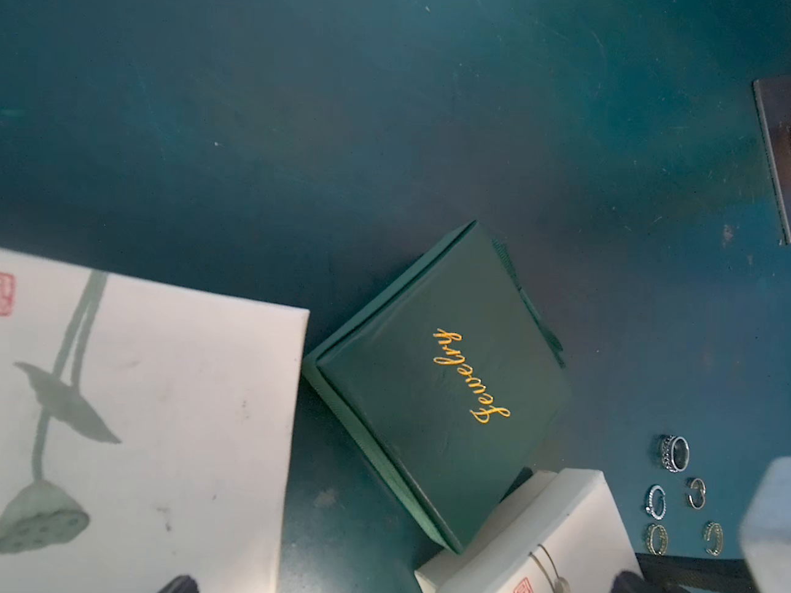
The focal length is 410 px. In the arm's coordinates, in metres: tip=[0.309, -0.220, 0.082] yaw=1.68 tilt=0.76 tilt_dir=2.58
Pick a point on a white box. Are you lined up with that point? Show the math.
White box: at (32, 495)
Spot straight below the gripper: (312, 499)
Gap right in the image ~ -0.074 m
Gap up in the image ~ 0.018 m
Image right, in the arm's axes = (cos(yaw), sin(yaw)) = (cos(1.68), sin(1.68)) = (-0.109, 0.994)
Image up, in the arm's axes = (-sin(yaw), cos(yaw)) = (-0.994, -0.109)
Move = gap right * image right + gap up * image up = -0.074 * (-0.109, 0.994) + 0.018 * (-0.994, -0.109) = (-0.010, -0.076) m
Target = tip + move = (0.309, -0.220) + (-0.010, -0.076) = (0.299, -0.296) m
Distance to move = sqrt((-0.010)**2 + (-0.076)**2) = 0.077 m
Lined up (within 0.02 m)? 0.077 >= 0.02, so no
